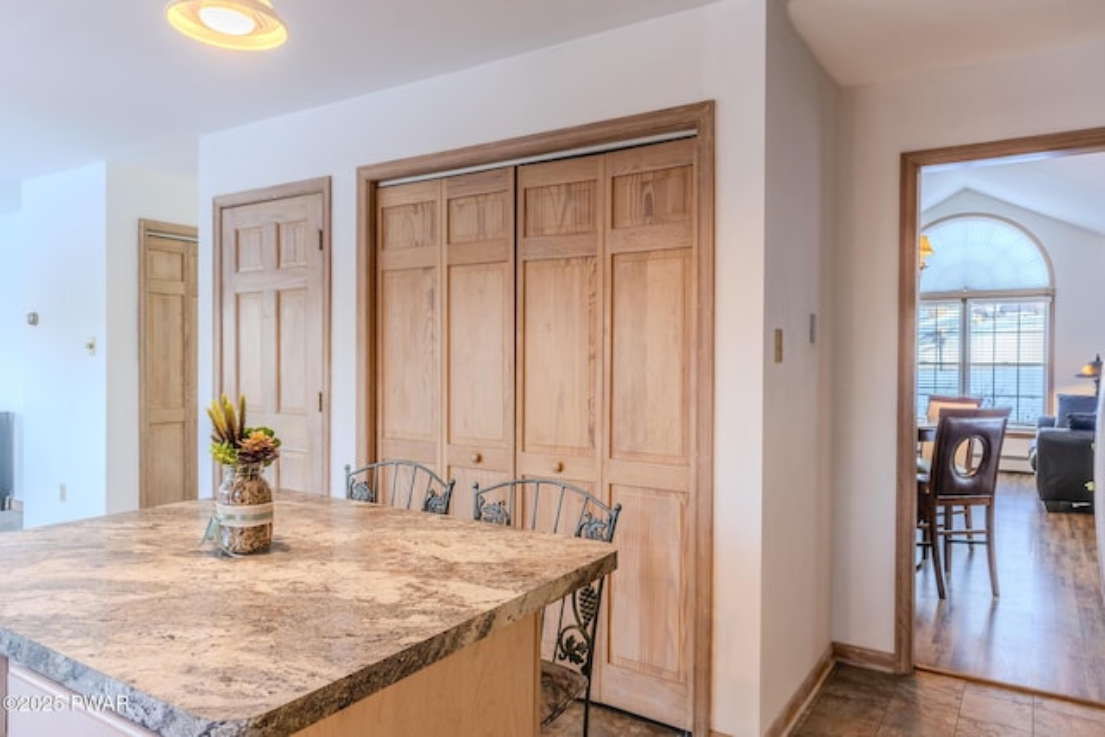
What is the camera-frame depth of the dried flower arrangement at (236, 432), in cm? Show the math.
Opposite edges: (210, 441), (281, 441)
Actual size across the line of sight ≈ 15.5 cm
Size in the image = 281 − 210 = 71 px
Focal length ≈ 720 px
Distance from the camera = focal length × actual size ÷ size in the image = 720 × 15.5 ÷ 71 = 157.2 cm
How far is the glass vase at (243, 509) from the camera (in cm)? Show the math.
Opposite edges: (242, 464), (242, 555)
Actual size across the line of sight ≈ 19.7 cm
Size in the image = 555 − 464 = 91 px
Distance from the camera = focal length × actual size ÷ size in the image = 720 × 19.7 ÷ 91 = 155.9 cm
